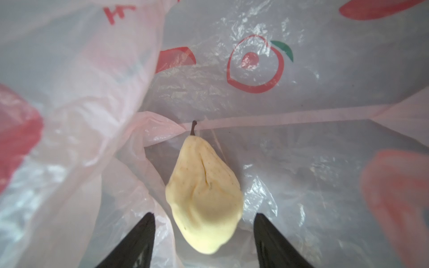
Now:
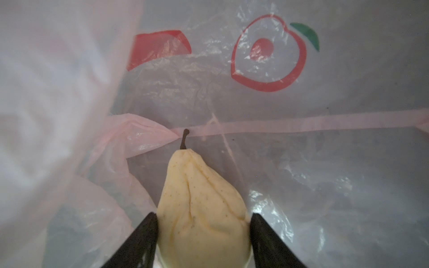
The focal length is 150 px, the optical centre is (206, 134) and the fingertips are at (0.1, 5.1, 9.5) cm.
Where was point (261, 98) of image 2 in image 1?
[250, 98]
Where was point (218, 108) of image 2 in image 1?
[217, 107]
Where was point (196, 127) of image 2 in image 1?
[200, 122]
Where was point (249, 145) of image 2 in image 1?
[242, 136]
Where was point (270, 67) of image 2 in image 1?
[257, 74]
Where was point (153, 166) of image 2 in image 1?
[165, 154]
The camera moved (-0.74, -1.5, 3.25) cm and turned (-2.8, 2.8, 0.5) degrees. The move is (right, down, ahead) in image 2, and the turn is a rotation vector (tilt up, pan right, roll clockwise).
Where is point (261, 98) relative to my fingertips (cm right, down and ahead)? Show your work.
Same point in image 1: (250, 98)
Lens distortion: small
Corrected for the turn = (250, 98) rotated by (2.8, -2.8, -0.5) degrees = (242, 90)
Parallax in x = 242 - 261 = -19 px
Pixels from centre = 242 - 206 = 36 px
Depth = (focal length × move right - pixels from centre × move ahead) / parallax = (150 × (-0.74) - 36 × 3.25) / (-19) = (-111 - 117) / (-19) = -228 / (-19) = 12.0 cm
Right of the camera ≈ 4.4 cm
Down from the camera ≈ -2.7 cm
Offset = (right, down, depth) - fingertips = (4.4, -2.7, 12.0) - (0.1, 5.1, 9.5) = (4.3, -7.8, 2.5) cm
If I closed now, would that point be between the fingertips? no
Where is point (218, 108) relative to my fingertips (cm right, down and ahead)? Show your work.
Same point in image 1: (217, 107)
Lens distortion: small
Corrected for the turn = (217, 107) rotated by (2.8, -2.8, -0.5) degrees = (209, 99)
Parallax in x = 209 - 218 = -9 px, too small to triangulate
Estimated depth ≈ 12.7 cm
Right of the camera ≈ 1.0 cm
Down from the camera ≈ -2.0 cm
Offset = (right, down, depth) - fingertips = (1.0, -2.0, 12.7) - (0.1, 5.1, 9.5) = (0.9, -7.1, 3.2) cm
If I closed now, would that point be between the fingertips? no
